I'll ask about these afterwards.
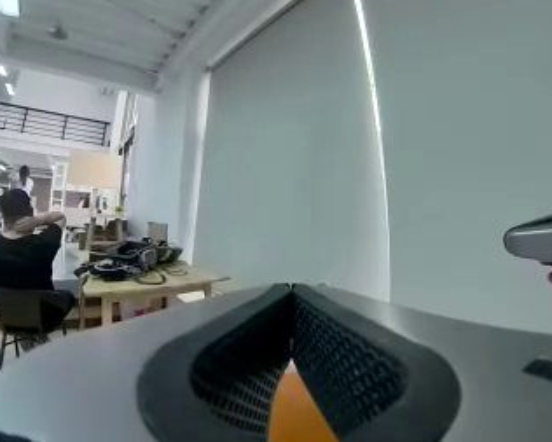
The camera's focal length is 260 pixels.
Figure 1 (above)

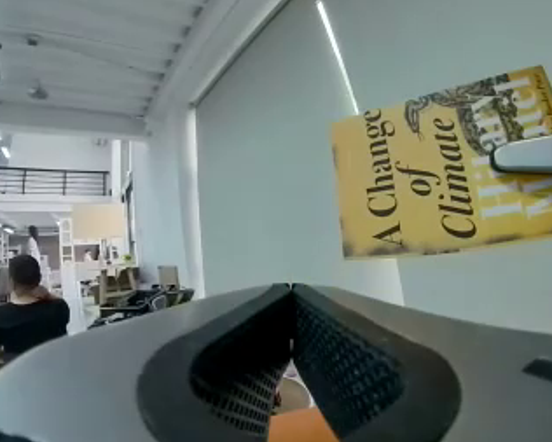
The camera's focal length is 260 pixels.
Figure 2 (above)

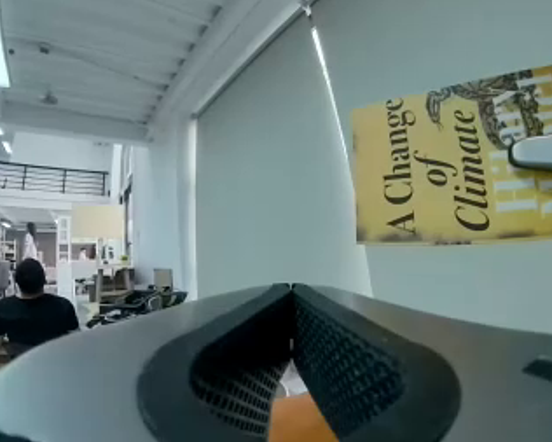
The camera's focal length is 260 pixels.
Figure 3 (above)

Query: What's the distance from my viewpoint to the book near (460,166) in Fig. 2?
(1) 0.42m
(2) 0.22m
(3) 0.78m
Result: 2
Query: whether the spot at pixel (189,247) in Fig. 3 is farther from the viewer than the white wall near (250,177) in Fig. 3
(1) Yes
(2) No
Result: 1
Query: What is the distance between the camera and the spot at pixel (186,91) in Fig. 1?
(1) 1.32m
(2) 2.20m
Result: 2
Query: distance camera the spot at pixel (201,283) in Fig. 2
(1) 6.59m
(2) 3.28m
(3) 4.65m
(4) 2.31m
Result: 4
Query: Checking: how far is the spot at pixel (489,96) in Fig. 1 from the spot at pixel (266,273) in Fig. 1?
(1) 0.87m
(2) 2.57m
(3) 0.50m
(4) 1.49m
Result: 4
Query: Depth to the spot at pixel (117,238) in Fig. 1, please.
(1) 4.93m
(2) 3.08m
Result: 2
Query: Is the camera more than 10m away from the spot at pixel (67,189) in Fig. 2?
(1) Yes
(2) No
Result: 2
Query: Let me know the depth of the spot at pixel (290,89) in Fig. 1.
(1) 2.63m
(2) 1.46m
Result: 2
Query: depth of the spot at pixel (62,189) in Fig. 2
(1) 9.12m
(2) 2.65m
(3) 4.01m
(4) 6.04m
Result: 3
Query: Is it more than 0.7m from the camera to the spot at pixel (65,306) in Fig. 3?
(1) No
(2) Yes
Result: 2
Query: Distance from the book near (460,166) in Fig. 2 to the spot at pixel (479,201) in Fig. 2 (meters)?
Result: 0.04m.
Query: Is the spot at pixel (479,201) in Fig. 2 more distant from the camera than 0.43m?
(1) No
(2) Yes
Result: 1
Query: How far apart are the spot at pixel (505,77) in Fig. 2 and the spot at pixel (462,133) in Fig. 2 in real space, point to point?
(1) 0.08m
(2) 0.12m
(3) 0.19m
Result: 1
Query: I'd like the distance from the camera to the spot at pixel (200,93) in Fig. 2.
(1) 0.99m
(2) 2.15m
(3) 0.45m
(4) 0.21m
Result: 2
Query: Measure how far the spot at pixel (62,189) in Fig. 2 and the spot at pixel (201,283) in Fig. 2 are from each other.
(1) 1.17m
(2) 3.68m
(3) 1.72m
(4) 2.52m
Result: 2
